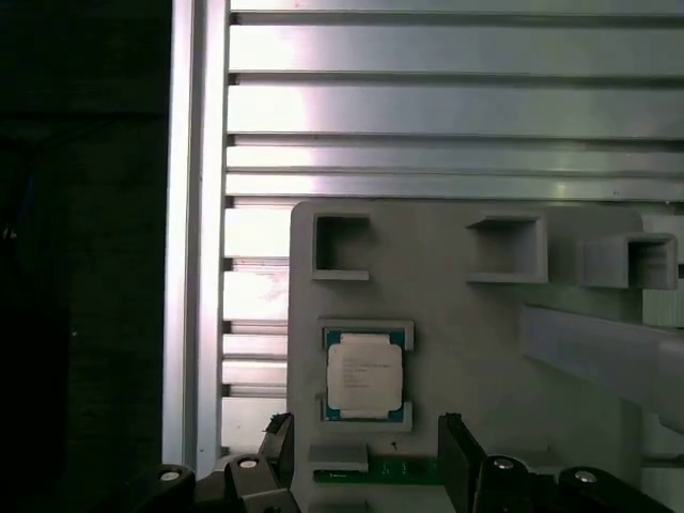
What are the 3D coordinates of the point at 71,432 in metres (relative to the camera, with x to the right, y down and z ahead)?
(-0.708, 0.447, 1.099)

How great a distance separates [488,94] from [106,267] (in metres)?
1.111

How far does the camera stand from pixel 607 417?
25.7 cm

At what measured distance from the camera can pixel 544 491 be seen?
0.109 meters

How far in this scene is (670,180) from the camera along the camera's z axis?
265 mm

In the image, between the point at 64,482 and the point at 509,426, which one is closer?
the point at 509,426

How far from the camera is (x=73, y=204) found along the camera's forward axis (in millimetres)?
1117

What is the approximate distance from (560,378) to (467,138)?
0.160 meters

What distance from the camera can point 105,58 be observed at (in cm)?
111.6

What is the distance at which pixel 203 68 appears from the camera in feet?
0.893

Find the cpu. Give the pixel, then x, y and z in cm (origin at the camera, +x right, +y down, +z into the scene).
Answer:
[366, 372], at (1.5, 6.3, 24.4)

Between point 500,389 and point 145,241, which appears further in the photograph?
point 145,241

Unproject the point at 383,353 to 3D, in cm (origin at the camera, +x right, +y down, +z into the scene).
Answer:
(2.4, 5.2, 24.4)

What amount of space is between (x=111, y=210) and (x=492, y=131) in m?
1.100

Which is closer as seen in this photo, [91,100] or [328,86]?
[328,86]

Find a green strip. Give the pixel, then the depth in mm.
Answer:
[374,468], 242 mm

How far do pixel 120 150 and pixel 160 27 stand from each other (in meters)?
0.343

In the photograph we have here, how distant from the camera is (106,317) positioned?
3.632ft

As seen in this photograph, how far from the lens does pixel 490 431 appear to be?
258 mm
